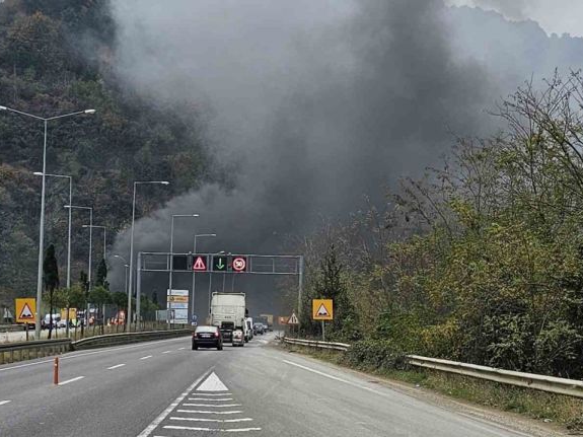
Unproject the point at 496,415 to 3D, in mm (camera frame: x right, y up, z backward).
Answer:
(4036, -3878, -15983)

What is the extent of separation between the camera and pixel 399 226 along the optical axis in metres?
40.8

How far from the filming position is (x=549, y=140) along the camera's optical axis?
68.2 ft

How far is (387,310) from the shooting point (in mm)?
36668

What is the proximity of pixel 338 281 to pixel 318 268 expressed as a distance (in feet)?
39.4

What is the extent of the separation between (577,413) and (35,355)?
28331 millimetres

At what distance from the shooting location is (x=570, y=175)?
2068cm

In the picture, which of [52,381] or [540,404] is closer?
[540,404]

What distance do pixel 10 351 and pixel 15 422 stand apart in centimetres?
2201

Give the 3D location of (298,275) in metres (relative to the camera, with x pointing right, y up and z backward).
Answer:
(0.65, -5.20, -73.84)

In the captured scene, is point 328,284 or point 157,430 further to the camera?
point 328,284

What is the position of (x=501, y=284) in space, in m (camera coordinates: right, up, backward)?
(5.61, -1.76, -21.68)

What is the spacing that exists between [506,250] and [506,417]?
654 centimetres

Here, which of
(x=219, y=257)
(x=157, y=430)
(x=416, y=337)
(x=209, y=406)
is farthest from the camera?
(x=219, y=257)

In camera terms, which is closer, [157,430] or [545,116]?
[157,430]

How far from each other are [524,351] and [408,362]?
6253 mm

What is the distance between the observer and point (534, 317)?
69.4ft

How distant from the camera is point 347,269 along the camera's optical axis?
58948 mm

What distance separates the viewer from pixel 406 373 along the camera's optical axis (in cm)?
2604

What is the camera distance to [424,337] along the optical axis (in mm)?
26195

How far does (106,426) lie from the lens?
39.4ft

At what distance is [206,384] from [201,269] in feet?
160

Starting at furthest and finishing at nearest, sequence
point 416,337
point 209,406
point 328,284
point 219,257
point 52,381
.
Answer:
point 219,257
point 328,284
point 416,337
point 52,381
point 209,406
